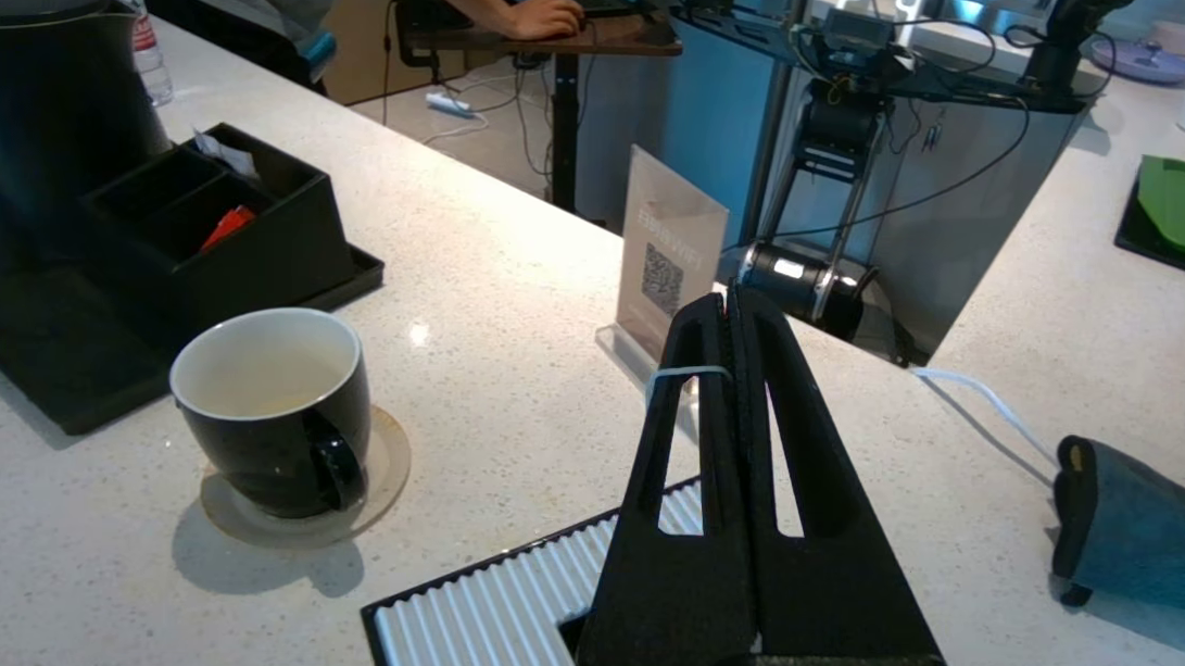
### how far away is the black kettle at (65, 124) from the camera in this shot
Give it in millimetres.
Estimated at 515 millimetres.

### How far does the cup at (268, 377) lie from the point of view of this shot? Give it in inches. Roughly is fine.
Looks like 16 inches.

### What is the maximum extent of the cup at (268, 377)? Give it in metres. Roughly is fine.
It's 0.12 metres long.

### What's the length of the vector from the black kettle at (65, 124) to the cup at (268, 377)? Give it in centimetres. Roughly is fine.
Roughly 31 centimetres in a straight line.

